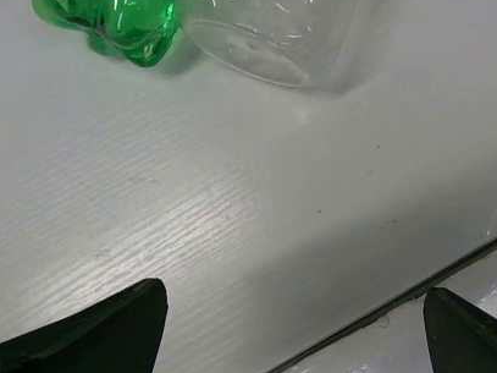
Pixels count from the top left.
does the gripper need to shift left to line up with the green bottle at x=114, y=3 yes
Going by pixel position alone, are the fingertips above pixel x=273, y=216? no
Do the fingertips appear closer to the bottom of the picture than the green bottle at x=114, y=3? yes
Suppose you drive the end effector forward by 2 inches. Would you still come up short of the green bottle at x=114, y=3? yes
